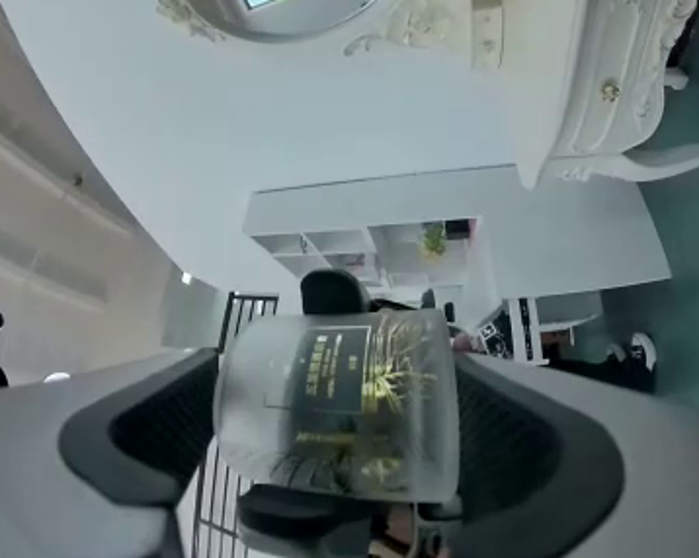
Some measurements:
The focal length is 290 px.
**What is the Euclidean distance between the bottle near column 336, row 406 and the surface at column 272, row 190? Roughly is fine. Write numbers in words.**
sixty-one inches

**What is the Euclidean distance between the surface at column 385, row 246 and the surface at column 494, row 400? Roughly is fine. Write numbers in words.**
sixty-seven inches

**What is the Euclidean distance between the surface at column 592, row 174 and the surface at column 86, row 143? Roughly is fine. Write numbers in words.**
eighty-five inches

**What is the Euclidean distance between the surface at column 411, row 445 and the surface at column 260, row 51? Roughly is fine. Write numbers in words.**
thirty-eight inches

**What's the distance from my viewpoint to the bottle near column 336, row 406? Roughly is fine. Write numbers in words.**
four inches

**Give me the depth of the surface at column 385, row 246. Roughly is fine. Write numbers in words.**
sixty-nine inches

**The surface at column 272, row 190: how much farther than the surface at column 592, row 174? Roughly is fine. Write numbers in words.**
thirty-seven inches

